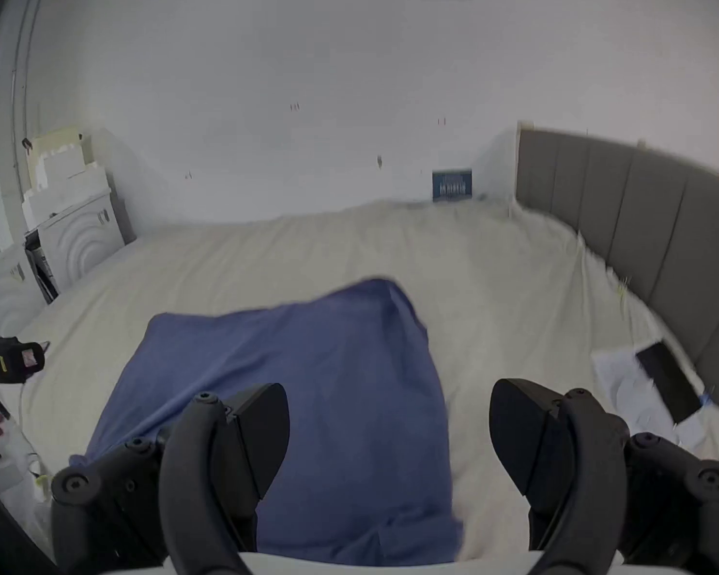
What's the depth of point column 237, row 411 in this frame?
Depth: 0.082m.
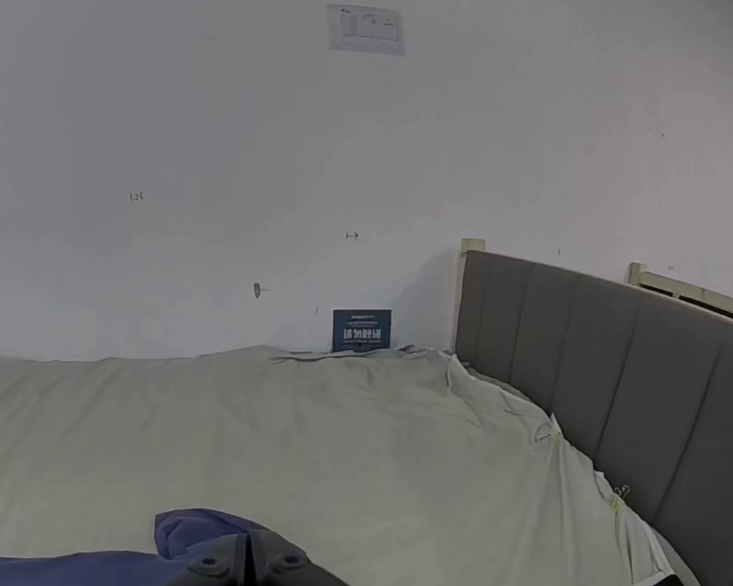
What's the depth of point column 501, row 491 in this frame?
Depth: 0.520m.
